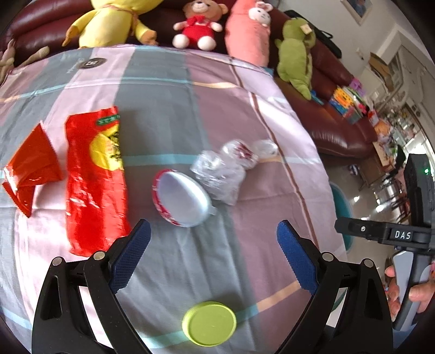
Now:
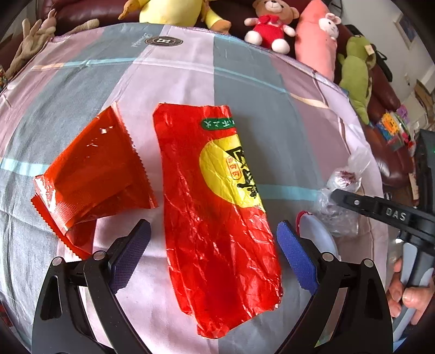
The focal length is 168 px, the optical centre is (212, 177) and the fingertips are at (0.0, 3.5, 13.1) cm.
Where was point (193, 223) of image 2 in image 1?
[80, 184]
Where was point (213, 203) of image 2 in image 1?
[94, 171]
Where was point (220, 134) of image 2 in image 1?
[107, 126]
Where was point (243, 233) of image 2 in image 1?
[109, 187]
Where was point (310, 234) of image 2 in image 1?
[171, 187]
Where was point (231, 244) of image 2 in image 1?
[102, 195]
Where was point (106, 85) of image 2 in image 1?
[46, 109]
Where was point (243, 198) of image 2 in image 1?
[112, 164]
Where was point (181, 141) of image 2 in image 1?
[80, 136]
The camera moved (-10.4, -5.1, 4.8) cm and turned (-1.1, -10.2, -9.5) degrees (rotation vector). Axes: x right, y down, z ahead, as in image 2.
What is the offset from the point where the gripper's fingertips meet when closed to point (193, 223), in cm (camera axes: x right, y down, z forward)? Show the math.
In image 1: (80, 184)
Lens distortion: too large to triangulate
Depth ~ 11.6 cm
Right of the camera ~ -1.4 cm
Down from the camera ~ 3.3 cm
Offset = (right, down, depth) - fingertips = (-1.4, 3.3, 11.6) - (0.0, 3.5, 13.1) = (-1.4, -0.2, -1.5) cm
Between the fingers? yes
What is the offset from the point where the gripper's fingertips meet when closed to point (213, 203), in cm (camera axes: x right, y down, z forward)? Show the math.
In image 1: (94, 171)
Lens distortion: too large to triangulate
Depth ~ 13.0 cm
Right of the camera = (x - centre x) * depth / focal length = (213 - 212) * 13.0 / 168 = 0.1 cm
Down from the camera = (y - centre y) * depth / focal length = (203 - 177) * 13.0 / 168 = 2.0 cm
Offset = (right, down, depth) - fingertips = (0.1, 2.0, 13.0) - (0.0, 3.5, 13.1) = (0.1, -1.5, -0.1) cm
Between the fingers? maybe
